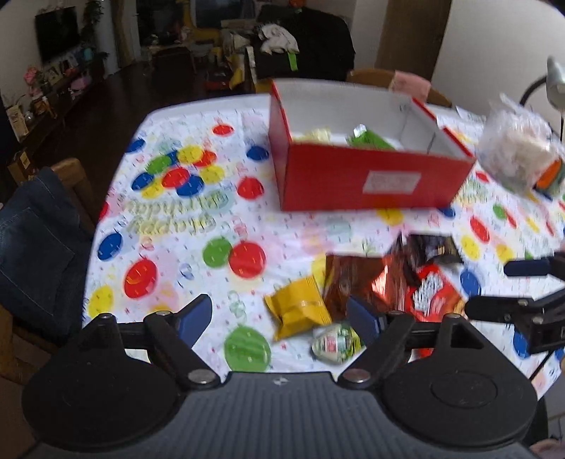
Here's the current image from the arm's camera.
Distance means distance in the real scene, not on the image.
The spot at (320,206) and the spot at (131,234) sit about 9.9 in from each other.
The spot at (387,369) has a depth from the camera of 2.6 in.
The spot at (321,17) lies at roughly 58.7 in from the camera.
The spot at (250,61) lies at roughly 63.7 in from the camera.
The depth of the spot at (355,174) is 11.8 in.
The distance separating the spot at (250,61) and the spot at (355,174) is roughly 71.1 in.
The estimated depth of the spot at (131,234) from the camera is 12.2 in.
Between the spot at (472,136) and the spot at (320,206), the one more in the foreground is the spot at (320,206).
